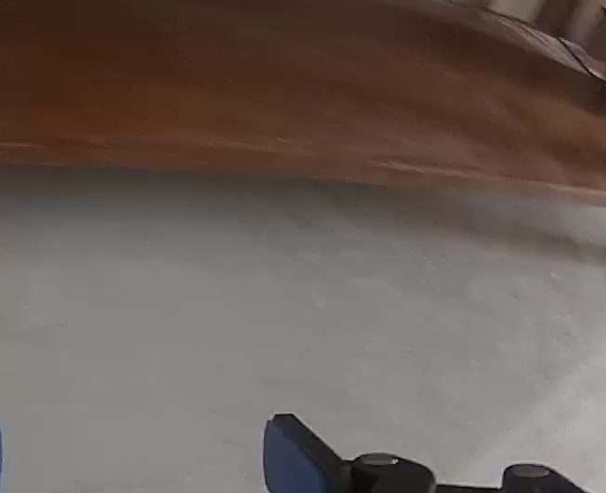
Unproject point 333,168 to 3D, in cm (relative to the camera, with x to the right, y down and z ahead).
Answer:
(1.9, -4.8, 43.4)

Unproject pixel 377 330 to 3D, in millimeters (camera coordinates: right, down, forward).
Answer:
(53, 58, 484)

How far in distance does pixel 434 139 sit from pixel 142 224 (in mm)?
213

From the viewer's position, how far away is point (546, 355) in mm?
534

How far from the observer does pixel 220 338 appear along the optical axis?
430 millimetres

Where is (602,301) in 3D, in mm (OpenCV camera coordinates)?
(284, 48, 612)

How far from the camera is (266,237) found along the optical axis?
50.4 centimetres

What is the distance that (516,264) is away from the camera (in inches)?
23.46

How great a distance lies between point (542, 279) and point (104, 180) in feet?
1.25

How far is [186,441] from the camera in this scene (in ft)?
1.23

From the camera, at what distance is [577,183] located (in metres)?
0.53

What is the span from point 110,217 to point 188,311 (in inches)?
3.52

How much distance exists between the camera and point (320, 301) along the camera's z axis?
48.1cm

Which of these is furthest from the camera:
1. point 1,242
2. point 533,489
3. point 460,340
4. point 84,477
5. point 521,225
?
point 521,225

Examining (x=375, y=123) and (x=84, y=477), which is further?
(x=375, y=123)

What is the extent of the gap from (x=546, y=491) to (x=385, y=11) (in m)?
0.58

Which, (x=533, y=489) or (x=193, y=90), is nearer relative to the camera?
(x=533, y=489)

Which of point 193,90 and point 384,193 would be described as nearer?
point 193,90

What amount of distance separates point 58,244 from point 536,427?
0.36 meters

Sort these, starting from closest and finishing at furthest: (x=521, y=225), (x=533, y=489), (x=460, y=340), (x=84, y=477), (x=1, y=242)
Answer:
(x=533, y=489) → (x=84, y=477) → (x=1, y=242) → (x=460, y=340) → (x=521, y=225)

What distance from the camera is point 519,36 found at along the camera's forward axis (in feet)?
2.31

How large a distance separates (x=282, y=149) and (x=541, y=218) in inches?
13.84

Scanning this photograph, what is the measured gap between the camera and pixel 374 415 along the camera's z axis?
0.43 m
